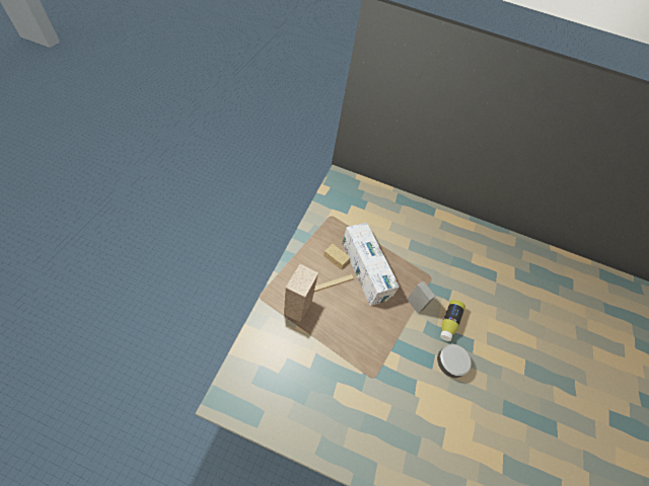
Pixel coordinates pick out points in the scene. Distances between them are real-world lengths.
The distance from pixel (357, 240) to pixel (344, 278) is 12.4 centimeters.
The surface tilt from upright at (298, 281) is 90°.
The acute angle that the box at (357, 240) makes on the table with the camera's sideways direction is 70°.
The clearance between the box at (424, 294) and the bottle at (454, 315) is 5.9 centimeters.
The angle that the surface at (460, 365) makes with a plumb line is 90°.
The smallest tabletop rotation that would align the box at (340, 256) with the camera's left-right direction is 40°.
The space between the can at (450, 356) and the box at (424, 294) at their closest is 11.6 centimeters.
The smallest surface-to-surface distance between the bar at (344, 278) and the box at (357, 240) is 1.6 centimeters.
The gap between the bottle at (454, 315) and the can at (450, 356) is 1.1 centimeters.
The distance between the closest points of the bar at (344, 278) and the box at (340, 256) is 2.9 centimeters.
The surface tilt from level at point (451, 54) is 90°.
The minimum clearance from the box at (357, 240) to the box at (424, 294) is 5.1 centimeters.
